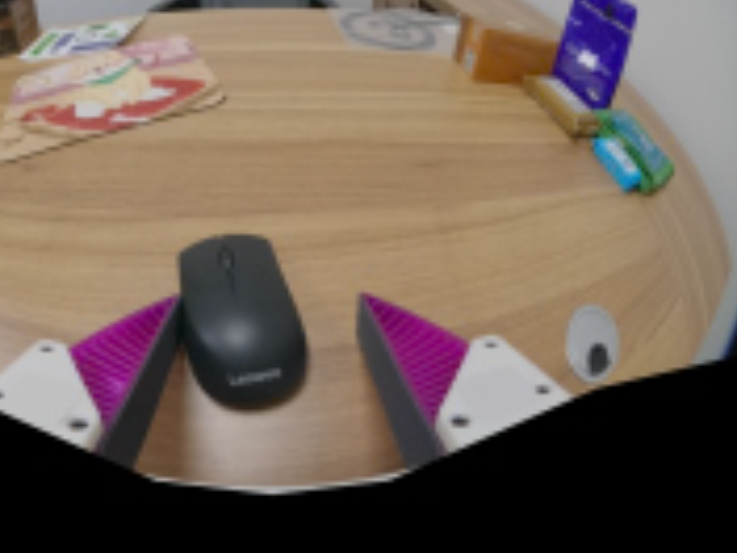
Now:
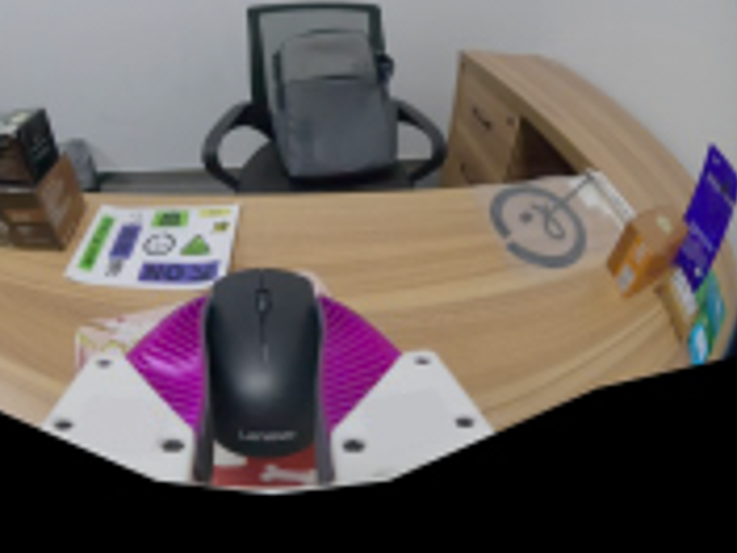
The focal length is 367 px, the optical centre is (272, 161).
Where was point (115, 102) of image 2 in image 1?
[72, 13]
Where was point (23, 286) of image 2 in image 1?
out of view
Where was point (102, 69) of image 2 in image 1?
out of view
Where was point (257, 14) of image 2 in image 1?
out of view
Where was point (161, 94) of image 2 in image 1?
[113, 3]
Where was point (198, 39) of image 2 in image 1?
out of view
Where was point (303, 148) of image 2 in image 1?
hidden
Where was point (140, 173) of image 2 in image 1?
hidden
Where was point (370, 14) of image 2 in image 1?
out of view
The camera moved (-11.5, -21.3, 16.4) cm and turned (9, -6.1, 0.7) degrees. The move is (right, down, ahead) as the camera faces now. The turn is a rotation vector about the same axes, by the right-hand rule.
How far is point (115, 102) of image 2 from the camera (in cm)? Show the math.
In image 1: (72, 13)
Lens distortion: too large to triangulate
Estimated depth ≈ 165.8 cm
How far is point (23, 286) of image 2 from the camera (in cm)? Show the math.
In image 1: out of view, so can't triangulate
Estimated depth ≈ 34.9 cm
